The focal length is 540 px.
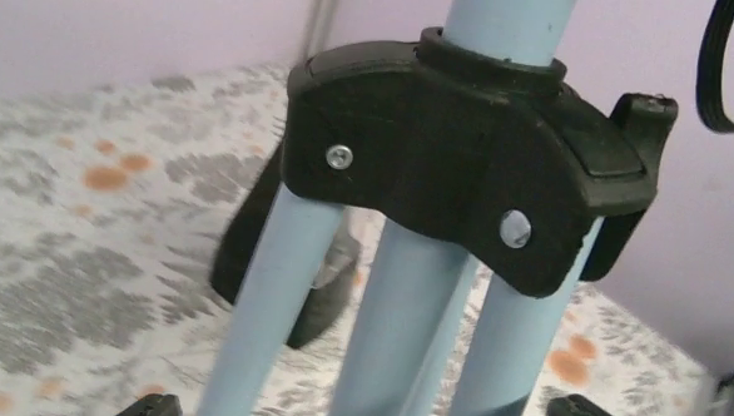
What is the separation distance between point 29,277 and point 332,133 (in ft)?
1.328

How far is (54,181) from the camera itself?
1.648 ft

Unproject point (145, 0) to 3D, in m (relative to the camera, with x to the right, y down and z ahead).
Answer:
(-0.257, -0.240, 0.630)

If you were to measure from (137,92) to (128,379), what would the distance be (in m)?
0.410

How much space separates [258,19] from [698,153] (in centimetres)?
58.2

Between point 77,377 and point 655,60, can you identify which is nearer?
point 77,377

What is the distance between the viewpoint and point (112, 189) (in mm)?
516

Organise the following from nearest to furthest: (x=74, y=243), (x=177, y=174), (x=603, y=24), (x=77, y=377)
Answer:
(x=77, y=377) → (x=74, y=243) → (x=177, y=174) → (x=603, y=24)

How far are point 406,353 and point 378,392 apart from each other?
12mm

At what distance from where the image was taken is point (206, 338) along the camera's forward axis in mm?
418

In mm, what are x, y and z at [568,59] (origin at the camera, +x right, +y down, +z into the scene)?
(235, -173, 646)

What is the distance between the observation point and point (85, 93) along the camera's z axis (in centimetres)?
62.7

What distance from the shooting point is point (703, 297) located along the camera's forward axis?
627mm

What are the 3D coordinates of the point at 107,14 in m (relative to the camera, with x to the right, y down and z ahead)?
(-0.291, -0.216, 0.604)

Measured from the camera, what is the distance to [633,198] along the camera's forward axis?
3.43 inches

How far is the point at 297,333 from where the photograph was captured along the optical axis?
0.431 m

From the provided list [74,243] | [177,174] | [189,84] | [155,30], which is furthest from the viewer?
[189,84]

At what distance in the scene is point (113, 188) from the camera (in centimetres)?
51.9

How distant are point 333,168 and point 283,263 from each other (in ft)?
0.087

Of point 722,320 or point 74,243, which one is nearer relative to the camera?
point 74,243

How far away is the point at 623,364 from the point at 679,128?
26.0 cm

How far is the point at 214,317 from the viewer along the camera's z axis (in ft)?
1.431

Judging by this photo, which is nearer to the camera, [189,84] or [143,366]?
[143,366]
